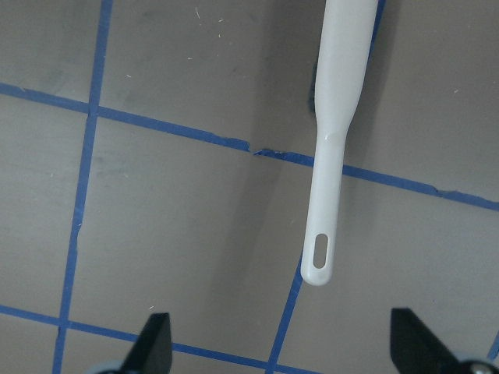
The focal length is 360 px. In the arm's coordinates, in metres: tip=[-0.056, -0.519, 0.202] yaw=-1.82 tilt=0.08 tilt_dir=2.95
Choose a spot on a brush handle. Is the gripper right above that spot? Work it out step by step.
Brush handle: pixel (331, 156)
Where the gripper would land: (263, 208)
Offset right in the picture: about 0.052 m
Offset up in the picture: about 0.059 m
Picture right, in the arm's axes = (cos(yaw), sin(yaw)) = (cos(-1.82), sin(-1.82)) = (-0.247, -0.969)
Picture up, in the arm's axes = (-sin(yaw), cos(yaw)) = (0.969, -0.247)
Move = offset right * picture right + offset up * picture up = 0.052 * (-0.247, -0.969) + 0.059 * (0.969, -0.247) = (0.044, -0.065) m
Goal = tip + move = (-0.056, -0.519) + (0.044, -0.065) = (-0.012, -0.584) m
Length of the move = sqrt(0.044^2 + (-0.065)^2) = 0.078 m
Lined up (within 0.02 m)? 0.078 >= 0.02, so no
